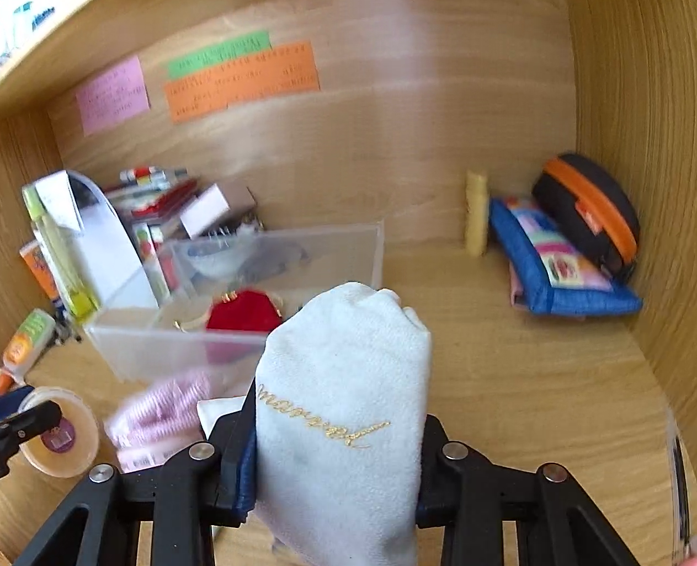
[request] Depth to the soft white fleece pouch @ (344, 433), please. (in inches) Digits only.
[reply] 3.4
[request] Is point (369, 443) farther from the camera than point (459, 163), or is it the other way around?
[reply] point (459, 163)
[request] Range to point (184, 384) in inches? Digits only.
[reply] 7.4
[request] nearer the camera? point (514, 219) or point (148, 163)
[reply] point (514, 219)
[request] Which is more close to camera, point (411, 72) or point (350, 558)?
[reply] point (350, 558)
